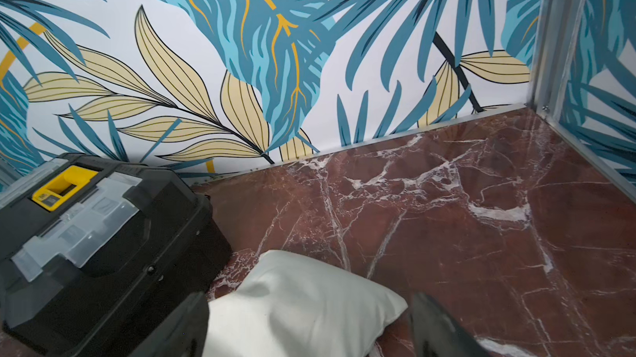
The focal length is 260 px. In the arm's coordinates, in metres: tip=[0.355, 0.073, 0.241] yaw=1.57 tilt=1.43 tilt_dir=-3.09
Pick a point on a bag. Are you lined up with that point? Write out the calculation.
Bag: pixel (295, 333)
Spot straight below the gripper: below the picture
Offset right in the picture ≈ -0.058 m
Offset up in the picture ≈ 0.055 m
Picture right, in the arm's axes = (cos(yaw), sin(yaw)) = (cos(1.57), sin(1.57)) = (0.001, 1.000)
Picture up, in the arm's axes = (-sin(yaw), cos(yaw)) = (-1.000, 0.001)
Move = offset right × picture right + offset up × picture up = -0.058 × (0.001, 1.000) + 0.055 × (-1.000, 0.001) = (-0.055, -0.058) m
Target = tip + move = (0.355, 0.073) + (-0.055, -0.058) = (0.300, 0.015) m
Distance to move = √((-0.055)² + (-0.058)²) = 0.080 m
Lined up (within 0.02 m)? 0.080 ≥ 0.02, so no
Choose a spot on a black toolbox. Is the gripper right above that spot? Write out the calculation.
Black toolbox: pixel (93, 251)
Spot straight below the gripper: below the picture
Offset right in the picture ≈ -0.255 m
Offset up in the picture ≈ 0.119 m
Picture right, in the arm's axes = (cos(yaw), sin(yaw)) = (cos(1.57), sin(1.57)) = (0.001, 1.000)
Picture up, in the arm's axes = (-sin(yaw), cos(yaw)) = (-1.000, 0.001)
Move = offset right × picture right + offset up × picture up = -0.255 × (0.001, 1.000) + 0.119 × (-1.000, 0.001) = (-0.119, -0.255) m
Target = tip + move = (0.355, 0.073) + (-0.119, -0.255) = (0.236, -0.182) m
Distance to move = √((-0.119)² + (-0.255)²) = 0.281 m
Lined up (within 0.02 m)? 0.281 ≥ 0.02, so no
